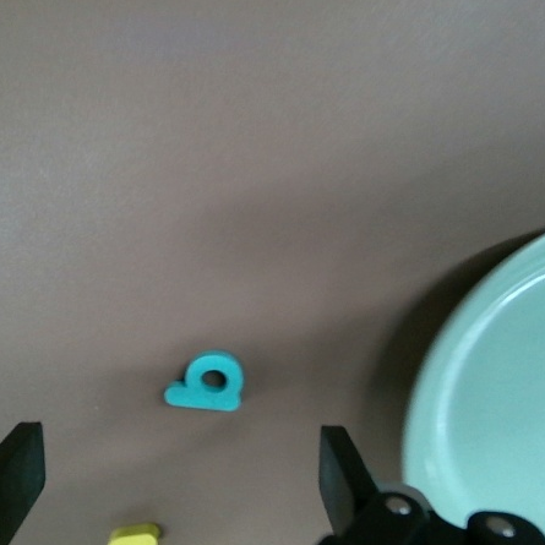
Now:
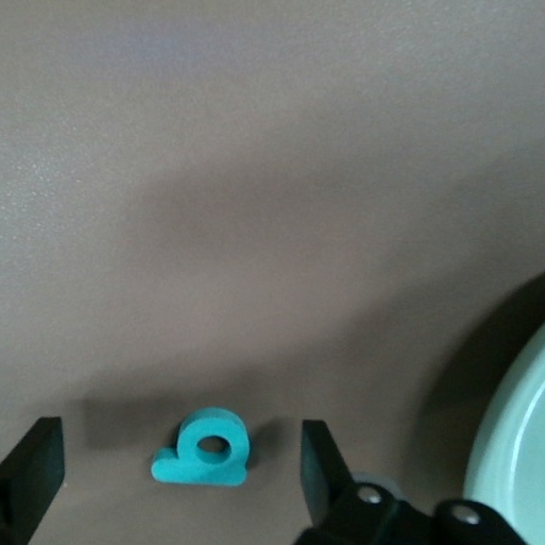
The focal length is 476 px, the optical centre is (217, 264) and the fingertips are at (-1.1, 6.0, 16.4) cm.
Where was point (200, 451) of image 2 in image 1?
[203, 382]
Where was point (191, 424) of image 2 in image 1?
[197, 361]
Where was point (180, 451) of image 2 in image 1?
[187, 381]
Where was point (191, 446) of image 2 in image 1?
[196, 378]
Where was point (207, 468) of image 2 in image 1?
[208, 396]
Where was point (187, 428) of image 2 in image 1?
[194, 363]
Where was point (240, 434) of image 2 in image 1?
[236, 369]
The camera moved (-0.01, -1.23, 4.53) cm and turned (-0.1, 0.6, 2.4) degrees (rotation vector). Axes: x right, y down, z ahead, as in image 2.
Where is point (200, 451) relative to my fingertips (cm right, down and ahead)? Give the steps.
Same point in image 1: (203, 382)
Lens distortion: small
Corrected for the turn = (203, 382) rotated by (0.1, -0.6, -2.4) degrees = (203, 382)
Disparity in y = 382 − 451 = -69 px
Pixels from centre = 382 − 264 = 118 px
Depth = (focal length × move down − pixels from centre × move ahead) / disparity = (476 × (-1.23) − 118 × 4.53) / (-69) = (-585.48 − 534.54) / (-69) = -1120.02 / (-69) = 16.2 cm
Right of the camera = (x − centre x) × depth / focal length = (200 − 217) × 16.2 / 476 = -0.6 cm
Down from the camera = (y − centre y) × depth / focal length = (451 − 264) × 16.2 / 476 = 6.4 cm
Offset = (right, down, depth) − fingertips = (-0.6, 6.4, 16.2) − (-1.1, 6.0, 16.4) = (0.5, 0.4, -0.2) cm
Between the fingers? yes
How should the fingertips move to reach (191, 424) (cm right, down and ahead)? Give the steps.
Same point in image 1: (197, 361)
Lens distortion: small
Corrected for the turn = (197, 361) rotated by (0.1, -0.6, -2.4) degrees = (196, 361)
Disparity in y = 361 − 424 = -63 px
Pixels from centre = 361 − 264 = 97 px
Depth = (focal length × move down − pixels from centre × move ahead) / disparity = (476 × (-1.23) − 97 × 4.53) / (-63) = (-585.48 − 439.41) / (-63) = -1024.89 / (-63) = 16.3 cm
Right of the camera = (x − centre x) × depth / focal length = (191 − 217) × 16.3 / 476 = -0.9 cm
Down from the camera = (y − centre y) × depth / focal length = (424 − 264) × 16.3 / 476 = 5.5 cm
Offset = (right, down, depth) − fingertips = (-0.9, 5.5, 16.3) − (-1.1, 6.0, 16.4) = (0.2, -0.5, -0.1) cm
Between the fingers? yes
